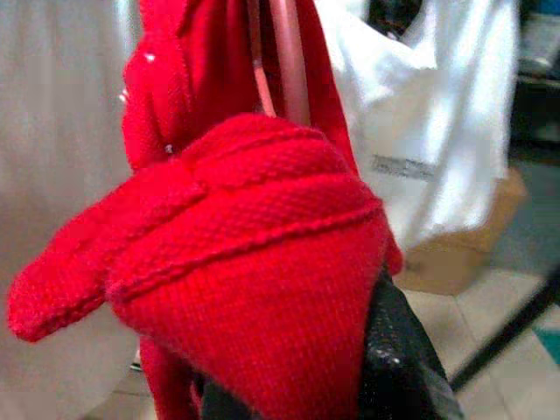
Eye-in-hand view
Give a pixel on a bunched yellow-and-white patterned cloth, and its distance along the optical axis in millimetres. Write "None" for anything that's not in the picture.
None
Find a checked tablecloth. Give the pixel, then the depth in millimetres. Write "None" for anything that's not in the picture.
None
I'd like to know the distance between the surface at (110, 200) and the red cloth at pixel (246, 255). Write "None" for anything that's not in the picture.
Approximately 28 millimeters.
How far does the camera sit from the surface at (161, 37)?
Approximately 101 millimeters.
